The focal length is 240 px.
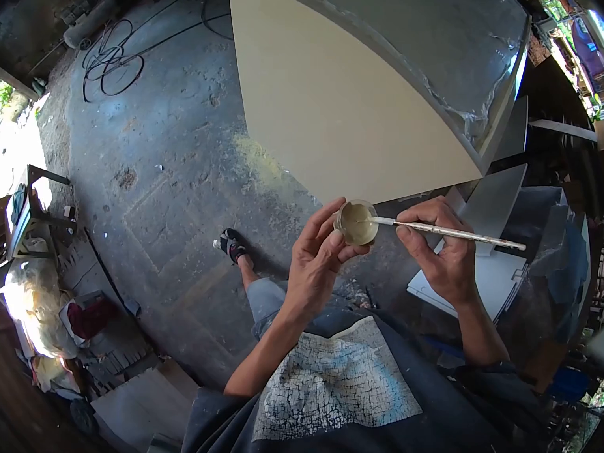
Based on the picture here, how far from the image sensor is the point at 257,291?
2.564ft

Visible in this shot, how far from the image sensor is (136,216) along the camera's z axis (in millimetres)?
1216

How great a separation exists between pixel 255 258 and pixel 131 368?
127.7cm

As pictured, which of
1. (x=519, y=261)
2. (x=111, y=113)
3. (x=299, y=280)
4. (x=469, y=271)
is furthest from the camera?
(x=111, y=113)

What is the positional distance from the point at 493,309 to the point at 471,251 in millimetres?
1033

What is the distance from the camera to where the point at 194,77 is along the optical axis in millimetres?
1296

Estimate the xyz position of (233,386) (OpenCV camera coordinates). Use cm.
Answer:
(-11.1, 25.8, 31.9)

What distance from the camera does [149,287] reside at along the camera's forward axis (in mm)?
1220

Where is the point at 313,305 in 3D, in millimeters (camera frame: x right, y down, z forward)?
(16, 104, 309)

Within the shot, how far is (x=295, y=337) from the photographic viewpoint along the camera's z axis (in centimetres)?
32.8

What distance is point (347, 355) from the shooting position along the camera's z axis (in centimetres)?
32.8

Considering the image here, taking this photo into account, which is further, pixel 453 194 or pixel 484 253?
pixel 453 194

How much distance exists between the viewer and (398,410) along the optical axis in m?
0.188

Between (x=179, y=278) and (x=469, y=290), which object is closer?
(x=469, y=290)

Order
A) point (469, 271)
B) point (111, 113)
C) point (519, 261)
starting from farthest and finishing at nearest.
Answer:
point (111, 113) > point (519, 261) > point (469, 271)

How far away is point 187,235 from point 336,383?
4.009 ft

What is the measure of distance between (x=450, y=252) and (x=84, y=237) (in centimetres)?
192.4

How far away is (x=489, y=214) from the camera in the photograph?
110.8cm

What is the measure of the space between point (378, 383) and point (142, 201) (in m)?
1.497

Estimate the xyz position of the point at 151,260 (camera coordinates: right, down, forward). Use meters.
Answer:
(-0.893, 0.194, 1.230)

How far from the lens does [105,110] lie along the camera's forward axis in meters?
1.208

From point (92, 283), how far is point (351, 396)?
176.3 cm

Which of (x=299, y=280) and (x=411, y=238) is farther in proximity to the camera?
(x=299, y=280)
